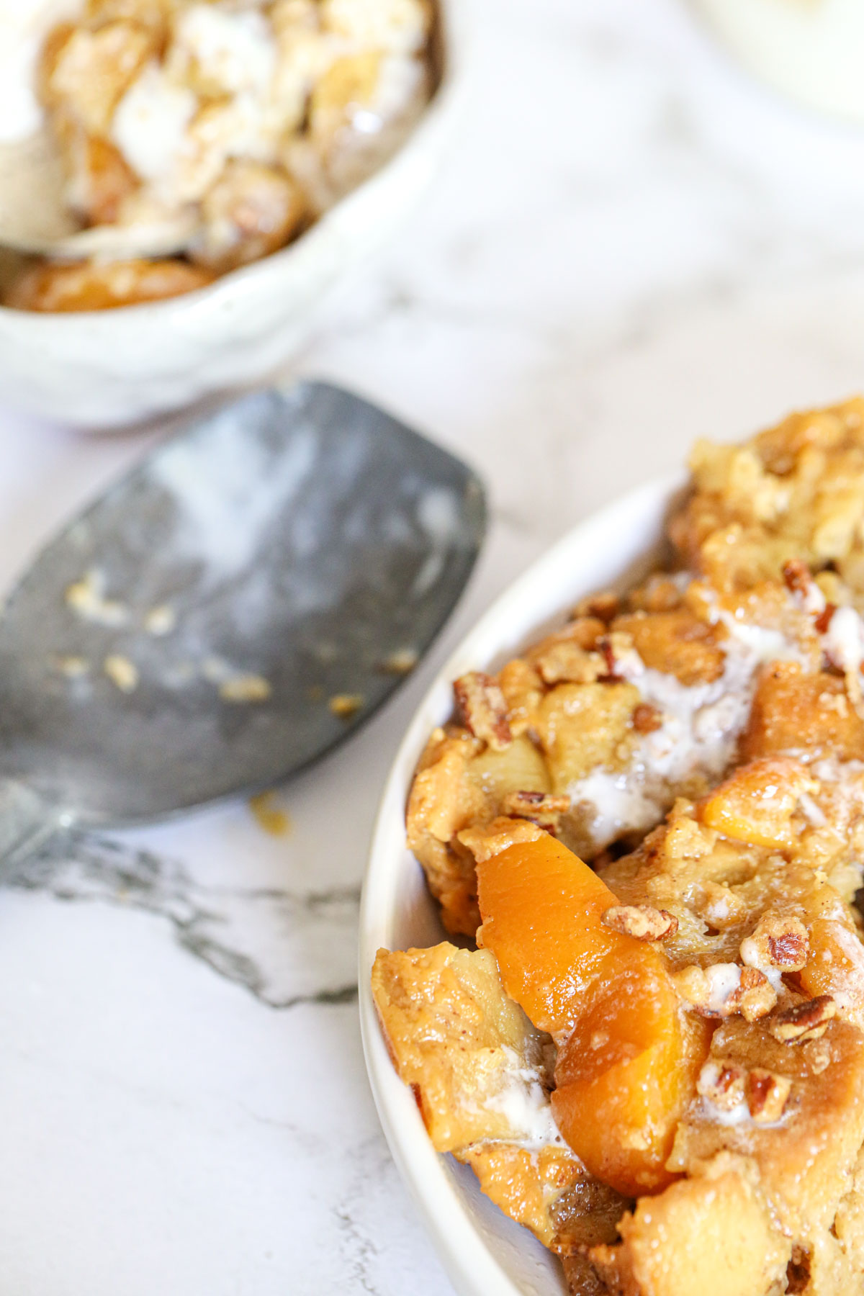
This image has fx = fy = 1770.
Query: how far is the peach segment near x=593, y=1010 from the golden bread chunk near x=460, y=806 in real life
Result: 52 mm.
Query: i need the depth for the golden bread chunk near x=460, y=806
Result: 341 mm.
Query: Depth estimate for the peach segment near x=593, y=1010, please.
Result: 306 mm.
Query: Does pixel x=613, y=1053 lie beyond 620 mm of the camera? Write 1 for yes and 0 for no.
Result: 0
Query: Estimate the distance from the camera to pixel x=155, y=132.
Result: 445 mm.
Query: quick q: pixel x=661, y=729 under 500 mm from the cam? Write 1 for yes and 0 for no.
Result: 1
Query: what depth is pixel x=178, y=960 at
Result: 394 mm.
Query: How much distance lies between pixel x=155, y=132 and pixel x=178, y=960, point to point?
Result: 205 mm.
